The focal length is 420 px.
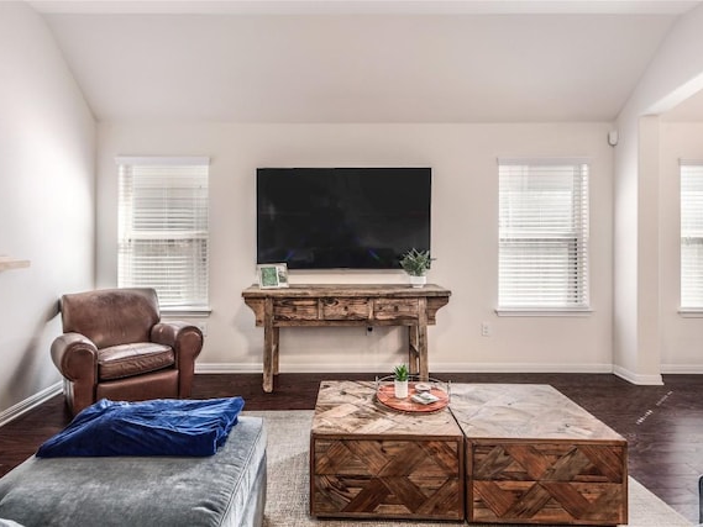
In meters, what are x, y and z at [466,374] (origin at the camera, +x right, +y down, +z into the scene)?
(1.08, 1.05, 3.98)

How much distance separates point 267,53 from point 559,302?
3.51m

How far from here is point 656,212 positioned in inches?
147

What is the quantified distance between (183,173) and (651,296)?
440 centimetres

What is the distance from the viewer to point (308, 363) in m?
4.04

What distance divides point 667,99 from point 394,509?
3.77 m

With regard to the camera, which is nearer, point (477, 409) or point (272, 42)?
point (477, 409)

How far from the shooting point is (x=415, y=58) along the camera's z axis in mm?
3552

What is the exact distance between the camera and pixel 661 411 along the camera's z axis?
315 centimetres

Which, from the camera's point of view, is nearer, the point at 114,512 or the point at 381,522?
the point at 114,512

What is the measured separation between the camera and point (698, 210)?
4.16 meters

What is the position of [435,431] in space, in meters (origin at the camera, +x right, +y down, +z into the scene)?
(0.35, 0.71, 1.78)

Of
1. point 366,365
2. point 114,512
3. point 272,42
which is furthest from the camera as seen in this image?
point 366,365

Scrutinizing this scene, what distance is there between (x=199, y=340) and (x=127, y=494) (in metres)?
2.04

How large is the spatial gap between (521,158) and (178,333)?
3.44 m

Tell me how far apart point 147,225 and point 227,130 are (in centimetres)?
120

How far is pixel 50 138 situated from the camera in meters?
3.29

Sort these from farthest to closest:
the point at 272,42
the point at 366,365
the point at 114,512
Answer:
the point at 366,365, the point at 272,42, the point at 114,512

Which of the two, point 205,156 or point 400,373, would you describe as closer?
point 400,373

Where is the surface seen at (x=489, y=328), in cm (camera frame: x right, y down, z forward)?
(133, 63, 409)

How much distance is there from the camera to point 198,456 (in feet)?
4.67

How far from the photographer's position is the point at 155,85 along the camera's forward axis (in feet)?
12.0

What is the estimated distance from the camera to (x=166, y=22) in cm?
331
